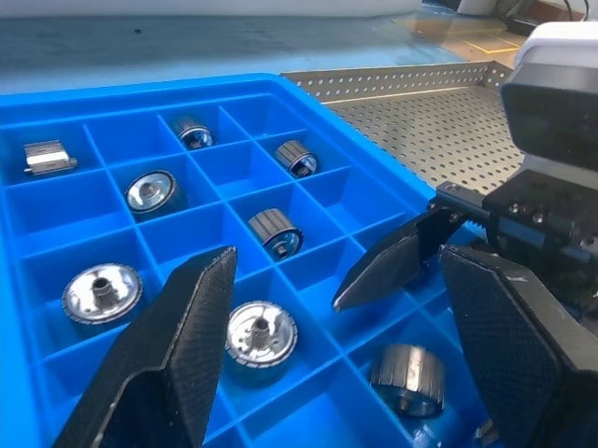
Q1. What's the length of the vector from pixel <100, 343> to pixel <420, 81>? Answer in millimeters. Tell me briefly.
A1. Close to 508 millimeters.

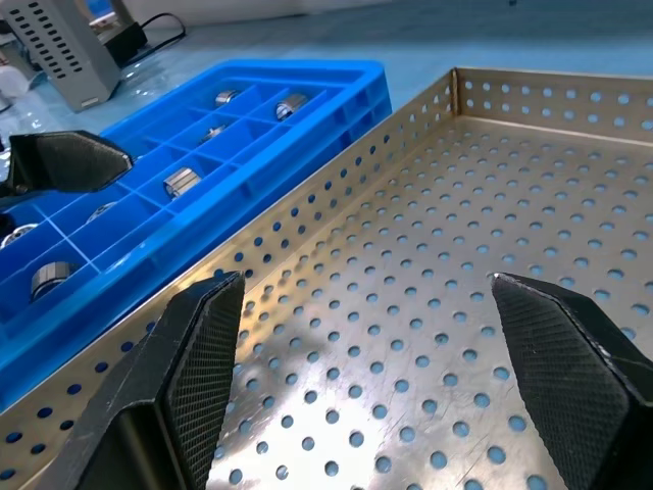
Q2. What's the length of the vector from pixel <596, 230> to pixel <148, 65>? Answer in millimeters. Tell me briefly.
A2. Close to 858 millimeters.

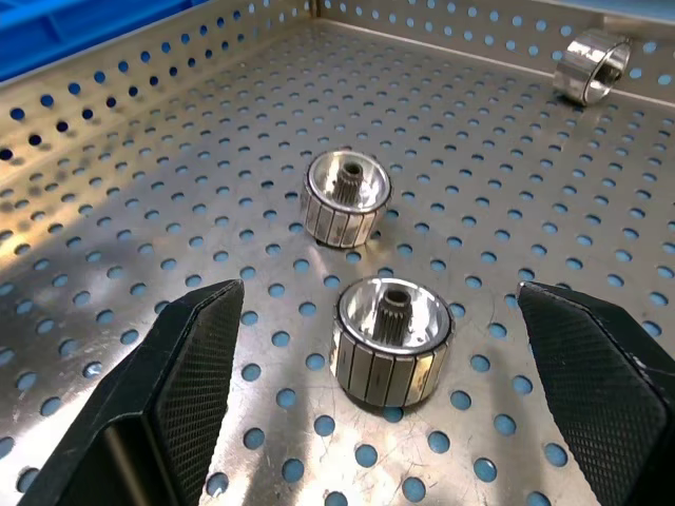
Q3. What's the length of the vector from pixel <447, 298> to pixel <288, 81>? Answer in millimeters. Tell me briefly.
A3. Close to 185 millimeters.

